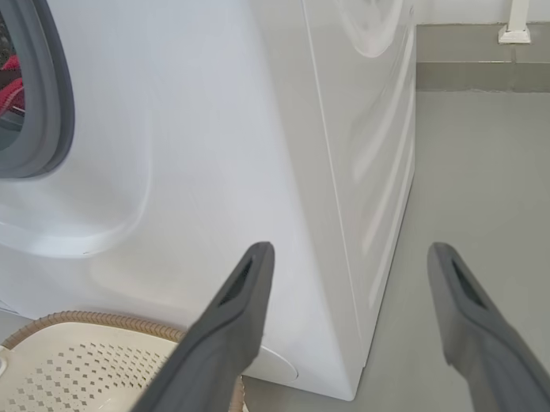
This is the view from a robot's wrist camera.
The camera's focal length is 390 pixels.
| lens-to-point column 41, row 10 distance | 21.2 centimetres |
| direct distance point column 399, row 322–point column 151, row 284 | 30.1 centimetres |
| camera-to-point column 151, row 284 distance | 36.5 centimetres |
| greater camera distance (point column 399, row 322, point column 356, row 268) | point column 399, row 322 |
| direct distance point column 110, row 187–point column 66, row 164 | 3.7 centimetres |
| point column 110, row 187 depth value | 31.0 centimetres |
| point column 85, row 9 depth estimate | 19.8 centimetres |
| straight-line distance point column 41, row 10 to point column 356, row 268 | 28.1 centimetres |
